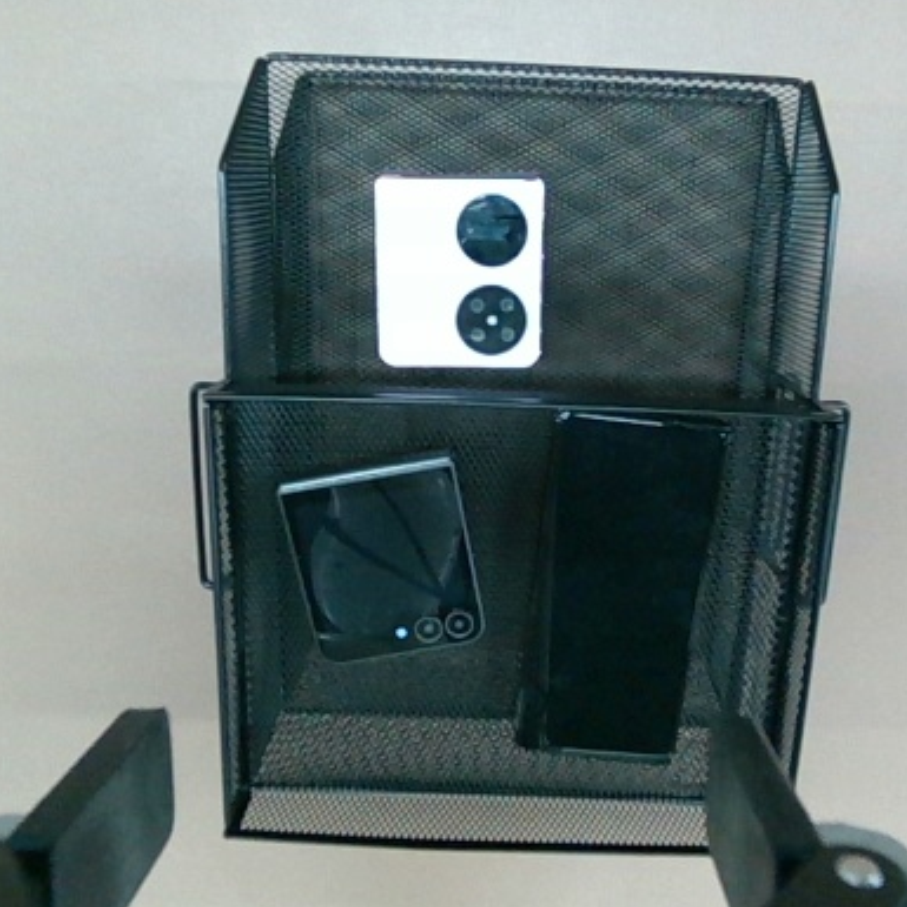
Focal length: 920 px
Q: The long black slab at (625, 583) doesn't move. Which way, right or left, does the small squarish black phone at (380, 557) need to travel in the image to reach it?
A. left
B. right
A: B
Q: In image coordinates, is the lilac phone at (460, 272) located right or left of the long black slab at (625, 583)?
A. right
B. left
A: B
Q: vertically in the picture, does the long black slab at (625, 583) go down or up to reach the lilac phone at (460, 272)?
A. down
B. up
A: B
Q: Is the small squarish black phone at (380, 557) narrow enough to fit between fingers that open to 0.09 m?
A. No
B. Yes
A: B
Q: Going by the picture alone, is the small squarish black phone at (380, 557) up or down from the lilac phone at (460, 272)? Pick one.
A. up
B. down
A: B
